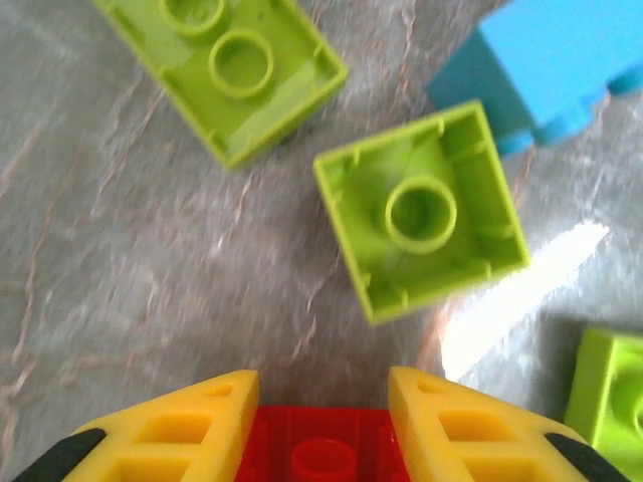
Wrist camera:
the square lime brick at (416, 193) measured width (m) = 0.031
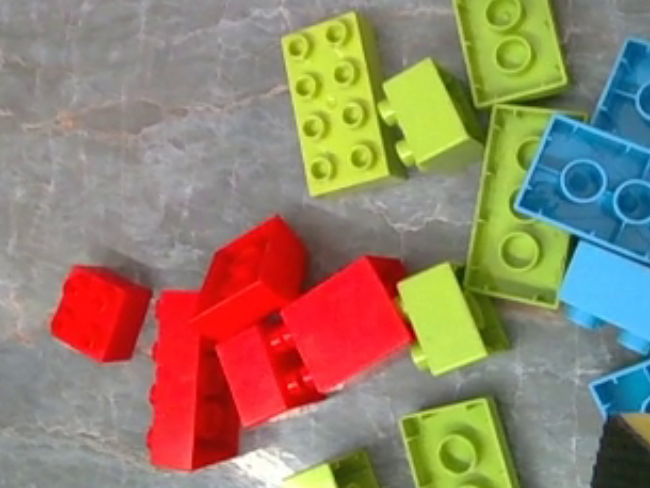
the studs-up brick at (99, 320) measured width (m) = 0.035
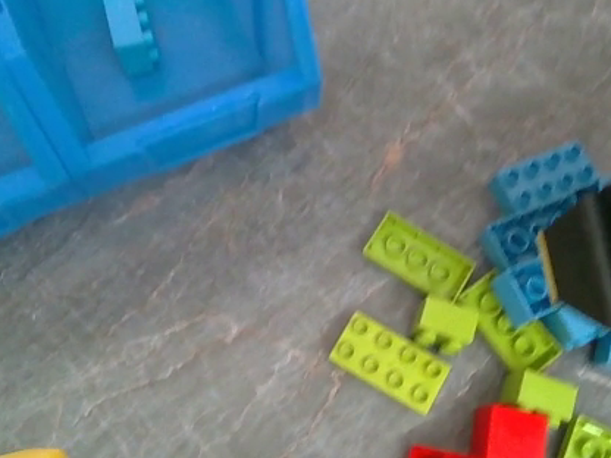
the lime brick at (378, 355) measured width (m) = 0.032
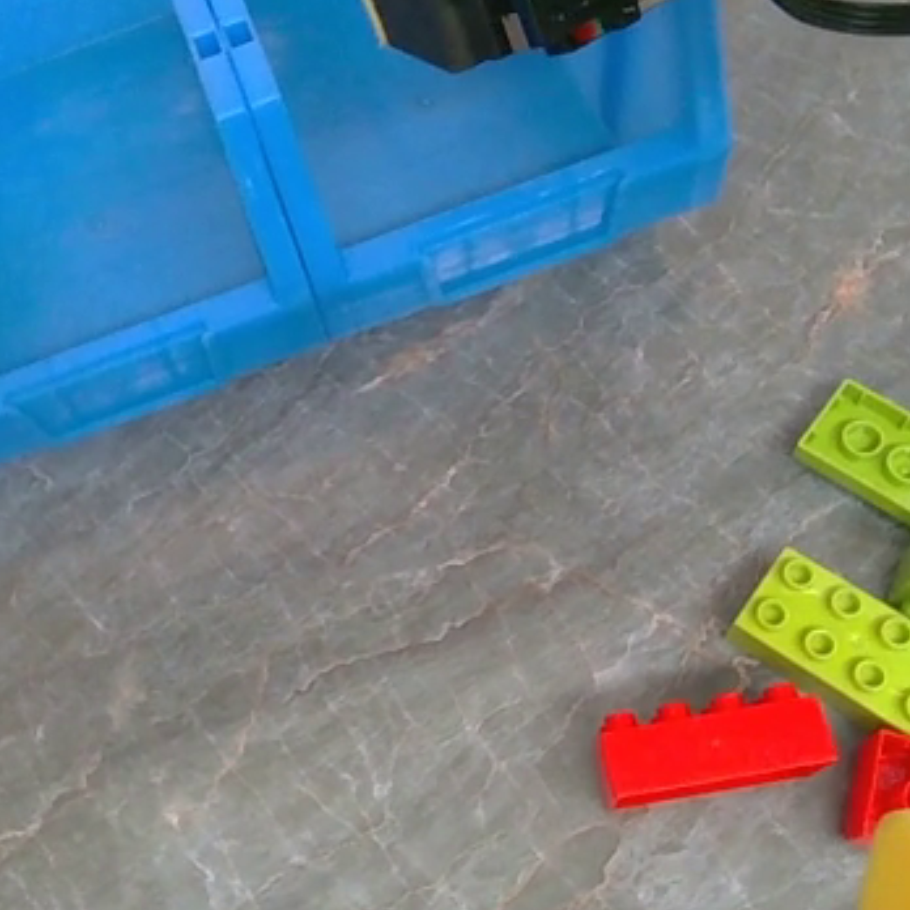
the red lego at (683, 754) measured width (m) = 0.023
